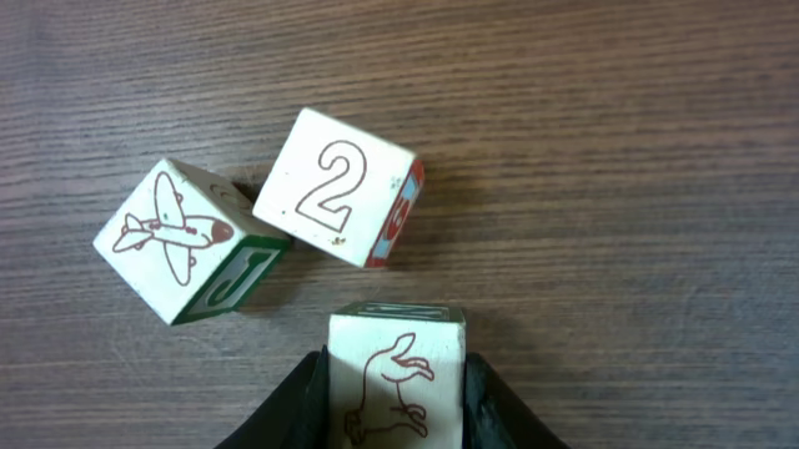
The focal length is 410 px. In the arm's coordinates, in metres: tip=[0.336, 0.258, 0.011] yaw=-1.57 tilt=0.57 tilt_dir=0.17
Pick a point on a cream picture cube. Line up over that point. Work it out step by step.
Cream picture cube: at (397, 342)
Where the gripper would land: (394, 371)
Gap right in the image ~ 0.001 m
Gap up in the image ~ 0.009 m
Image right, in the arm's axes = (cos(yaw), sin(yaw)) = (cos(-1.57), sin(-1.57)) = (0.001, -1.000)
Image up, in the arm's axes = (-sin(yaw), cos(yaw)) = (1.000, 0.001)
Move = gap right * image right + gap up * image up = 0.001 * (0.001, -1.000) + 0.009 * (1.000, 0.001) = (0.009, -0.001) m
New position = tip + move = (0.336, 0.258) + (0.009, -0.001) = (0.345, 0.257) m
Length of the move = sqrt(0.009**2 + (-0.001)**2) = 0.009 m
Lined up before the move (within 0.02 m)? 0.009 < 0.02, so yes
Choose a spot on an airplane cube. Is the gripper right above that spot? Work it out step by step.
Airplane cube: at (184, 242)
Where the gripper would land: (394, 371)
Gap right in the image ~ -0.050 m
Gap up in the image ~ 0.030 m
Image right, in the arm's axes = (cos(yaw), sin(yaw)) = (cos(-1.57), sin(-1.57)) = (0.001, -1.000)
Image up, in the arm's axes = (-sin(yaw), cos(yaw)) = (1.000, 0.001)
Move = gap right * image right + gap up * image up = -0.050 * (0.001, -1.000) + 0.030 * (1.000, 0.001) = (0.030, 0.050) m
New position = tip + move = (0.336, 0.258) + (0.030, 0.050) = (0.366, 0.308) m
Length of the move = sqrt(0.030**2 + 0.050**2) = 0.058 m
Lined up (within 0.02 m)? 0.058 >= 0.02, so no
